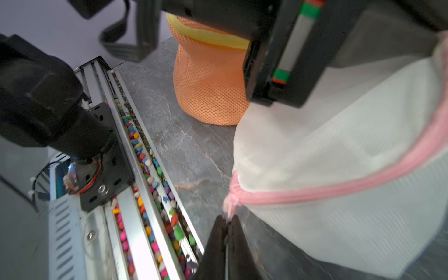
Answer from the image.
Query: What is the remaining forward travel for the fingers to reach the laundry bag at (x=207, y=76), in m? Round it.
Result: Roughly 0.12m.
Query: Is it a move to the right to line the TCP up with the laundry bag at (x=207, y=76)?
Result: no
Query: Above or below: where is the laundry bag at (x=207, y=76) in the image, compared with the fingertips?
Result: Above.
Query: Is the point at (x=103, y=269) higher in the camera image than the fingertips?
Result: No.
